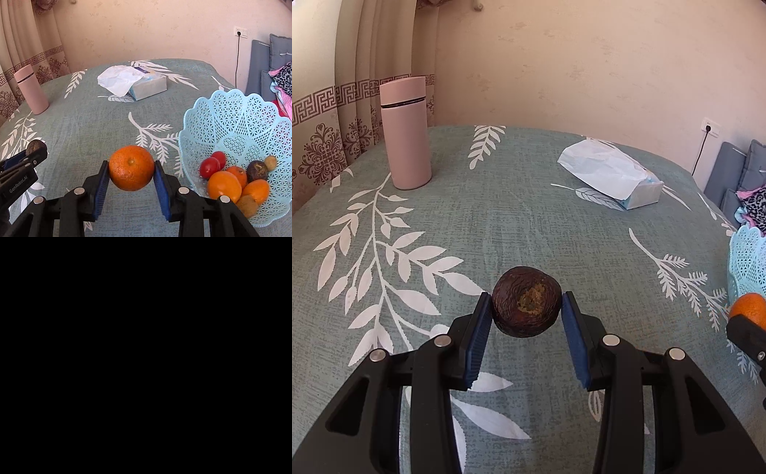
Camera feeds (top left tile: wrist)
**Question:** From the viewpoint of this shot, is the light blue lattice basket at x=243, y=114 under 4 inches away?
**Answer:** No.

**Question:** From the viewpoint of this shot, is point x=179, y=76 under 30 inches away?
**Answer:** Yes.

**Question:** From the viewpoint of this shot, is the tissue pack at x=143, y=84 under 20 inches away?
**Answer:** Yes.

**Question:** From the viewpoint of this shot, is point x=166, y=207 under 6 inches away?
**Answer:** Yes.

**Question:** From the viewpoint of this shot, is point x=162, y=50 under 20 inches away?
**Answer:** No.

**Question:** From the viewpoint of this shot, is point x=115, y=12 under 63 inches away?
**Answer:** Yes.

